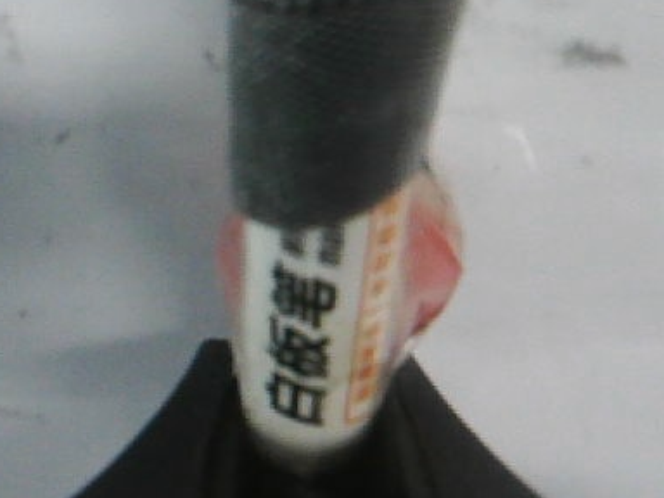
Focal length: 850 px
Operator: Pixel column 348, row 101 to the white-barrelled marker pen at column 310, row 339, how far?
(A) 7.6 centimeters (B) 12.9 centimeters (C) 2.7 centimeters (D) 4.5 centimeters
Robot: C
Operator: Estimate the camera's range to pixel column 573, row 424.
(A) 15.3 centimeters (B) 28.7 centimeters
Robot: A
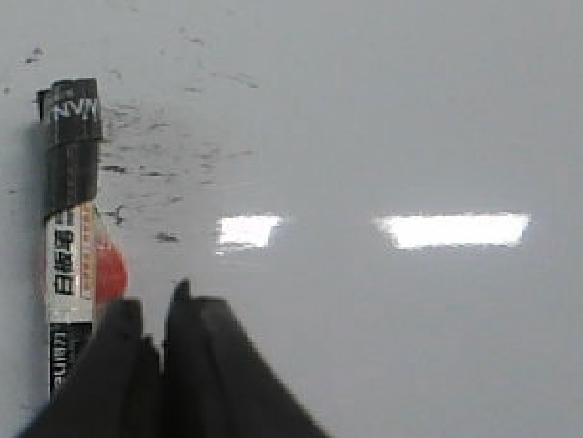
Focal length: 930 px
Operator: The marker at column 71, row 238 to pixel column 455, row 23, how far?
(A) 16.3 centimeters (B) 32.8 centimeters
Robot: A
Operator: Estimate the camera's range to the marker at column 71, row 238.
(A) 30.1 centimeters (B) 42.9 centimeters
Robot: A
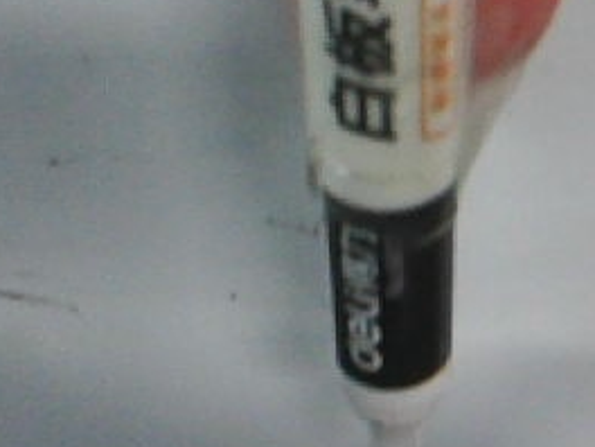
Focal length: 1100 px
Operator: The marker at column 388, row 134 to pixel column 264, row 346, how far?
(A) 7.7 centimeters (B) 15.9 centimeters
Robot: A
Operator: Estimate the camera's range to the marker at column 388, row 134.
(A) 10.4 centimeters (B) 6.3 centimeters
Robot: A
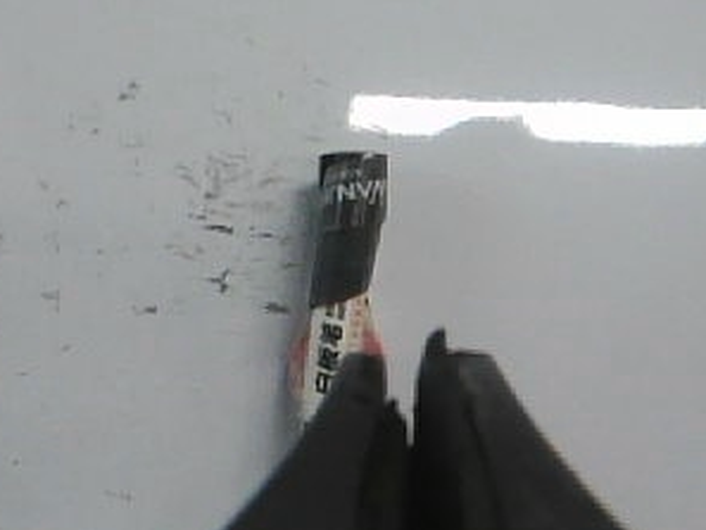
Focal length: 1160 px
Operator: The black-capped marker at column 345, row 250 to pixel column 478, row 360, how far?
(A) 23.2 centimeters (B) 38.9 centimeters (C) 65.2 centimeters
Robot: A
Operator: Estimate the camera's range to pixel column 34, row 286.
(A) 8.4 centimeters (B) 13.8 centimeters (C) 36.9 centimeters (D) 22.6 centimeters
Robot: C
